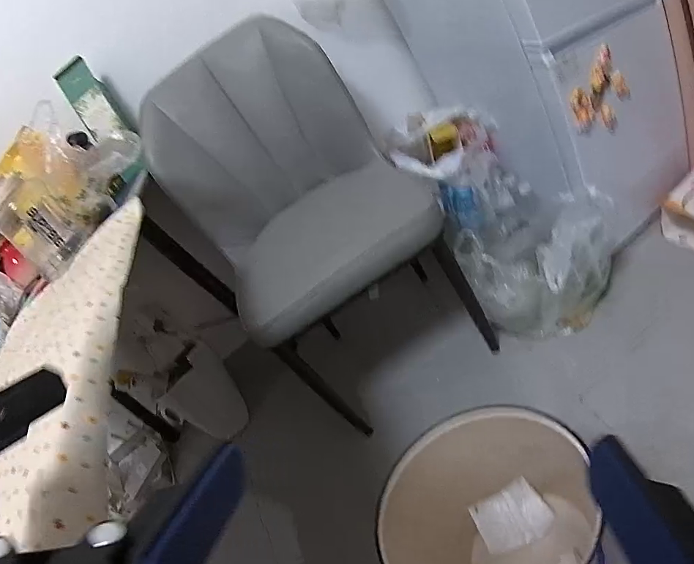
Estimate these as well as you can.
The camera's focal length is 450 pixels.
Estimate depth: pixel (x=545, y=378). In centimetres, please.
It's 89.6 cm away.
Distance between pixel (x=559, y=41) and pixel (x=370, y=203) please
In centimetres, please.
~49.3 cm
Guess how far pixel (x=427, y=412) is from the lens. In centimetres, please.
Depth: 100.7 cm.
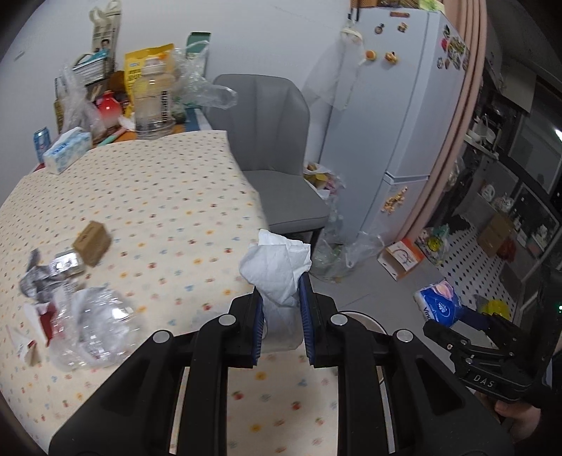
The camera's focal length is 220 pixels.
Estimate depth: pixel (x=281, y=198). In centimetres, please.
It's 86.9 cm away.
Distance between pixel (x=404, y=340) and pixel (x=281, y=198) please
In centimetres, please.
~82.8 cm
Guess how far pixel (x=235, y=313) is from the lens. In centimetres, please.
Depth: 8.2 cm.
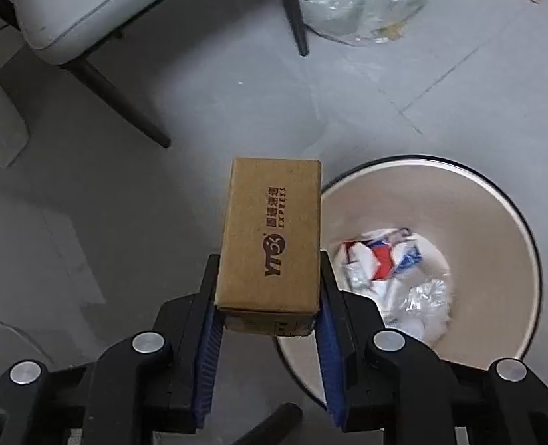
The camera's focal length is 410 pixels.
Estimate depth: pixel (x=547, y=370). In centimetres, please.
It's 64.4 cm away.
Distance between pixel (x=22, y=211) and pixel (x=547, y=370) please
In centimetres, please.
~127.4 cm
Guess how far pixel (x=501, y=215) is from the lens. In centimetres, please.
Depth: 33.4 cm.
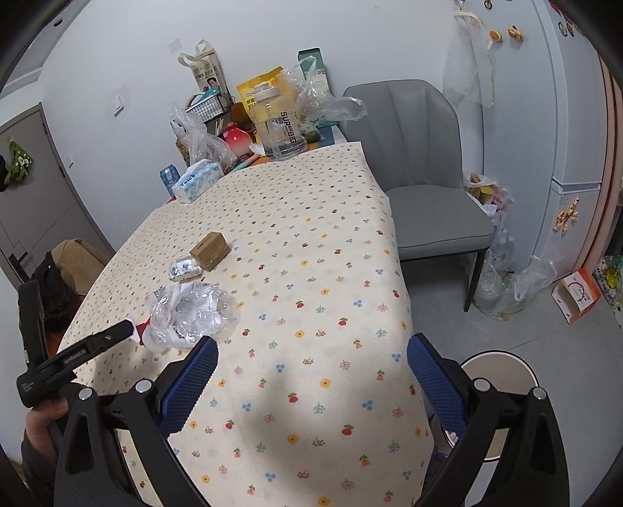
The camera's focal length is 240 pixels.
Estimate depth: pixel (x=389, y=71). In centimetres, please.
It's 72.3 cm away.
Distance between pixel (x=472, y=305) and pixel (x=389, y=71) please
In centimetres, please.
~109.5 cm
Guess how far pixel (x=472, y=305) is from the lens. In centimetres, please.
Depth: 89.8 cm.
